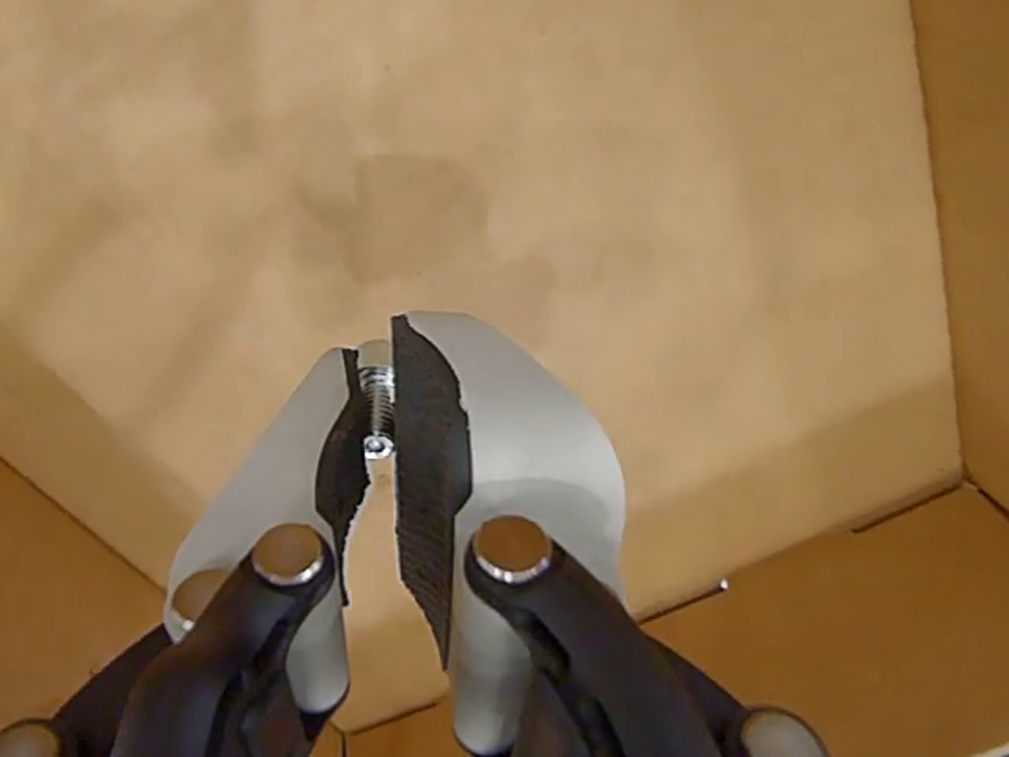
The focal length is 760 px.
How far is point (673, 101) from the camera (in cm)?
13.5
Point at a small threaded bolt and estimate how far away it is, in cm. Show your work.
Location: (376, 358)
Edge pixels: (373, 341), (382, 459)
Size in pixels = √((382 − 373)² + (459 − 341)²) = 118 px
Real size ≈ 2.0 cm
Distance = focal length × real size / size in pixels = 760 × 2.0 / 118 = 12.9 cm
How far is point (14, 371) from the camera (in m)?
0.153
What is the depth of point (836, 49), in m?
0.132
